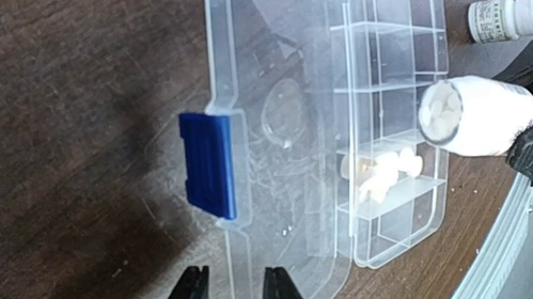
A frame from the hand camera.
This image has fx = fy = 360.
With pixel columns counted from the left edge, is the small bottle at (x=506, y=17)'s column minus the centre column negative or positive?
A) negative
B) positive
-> B)
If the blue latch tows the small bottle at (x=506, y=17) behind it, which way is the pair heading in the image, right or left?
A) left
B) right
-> A)
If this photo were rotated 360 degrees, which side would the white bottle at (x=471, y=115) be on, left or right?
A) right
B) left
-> A)
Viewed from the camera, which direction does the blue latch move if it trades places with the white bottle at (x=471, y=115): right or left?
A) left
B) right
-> B)
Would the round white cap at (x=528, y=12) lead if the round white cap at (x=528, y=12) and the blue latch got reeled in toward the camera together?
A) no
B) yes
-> A)
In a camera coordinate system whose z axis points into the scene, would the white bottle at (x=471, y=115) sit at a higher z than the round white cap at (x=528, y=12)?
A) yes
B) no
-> B)
